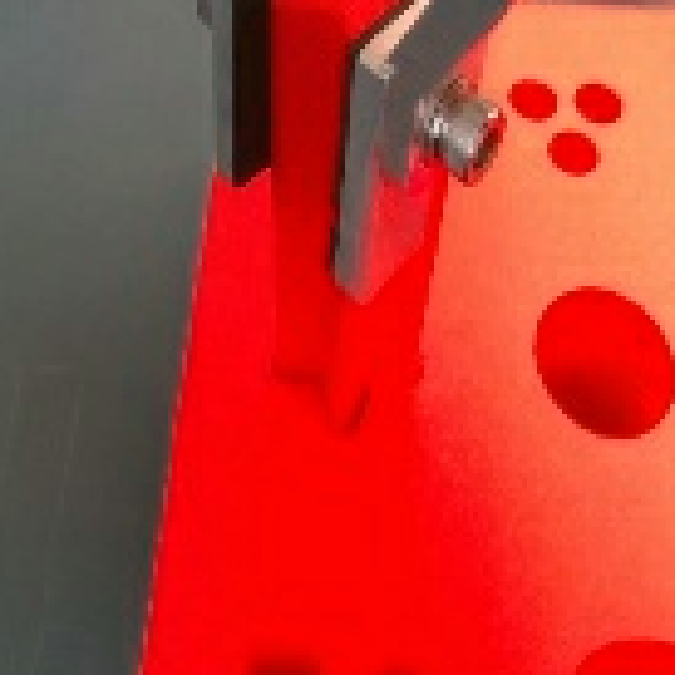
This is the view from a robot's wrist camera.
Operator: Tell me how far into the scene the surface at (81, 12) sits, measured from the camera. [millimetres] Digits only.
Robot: 343
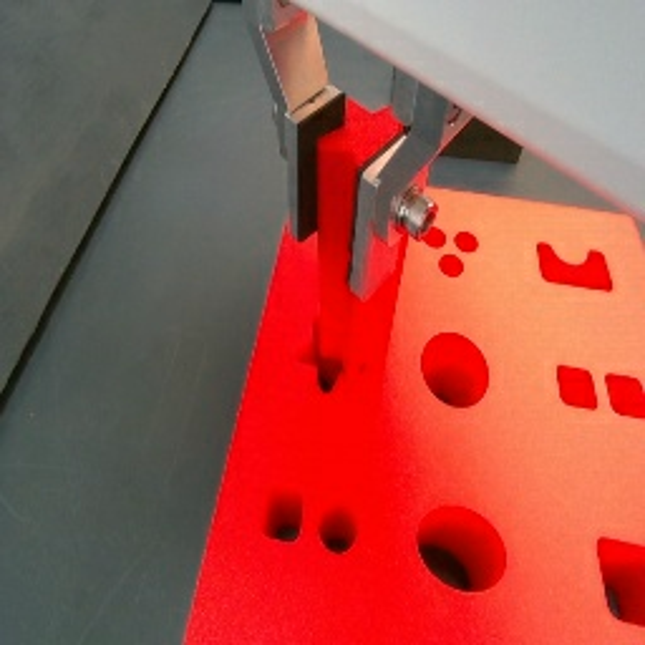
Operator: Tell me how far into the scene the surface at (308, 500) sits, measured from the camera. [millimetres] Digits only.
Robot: 179
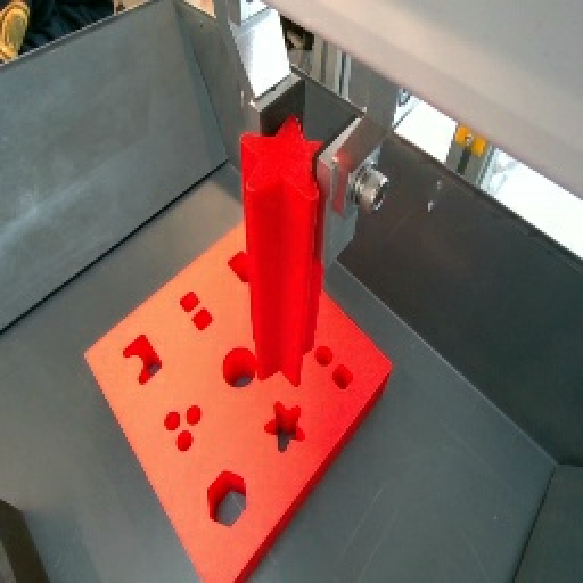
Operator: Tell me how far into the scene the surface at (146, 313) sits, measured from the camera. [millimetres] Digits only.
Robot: 391
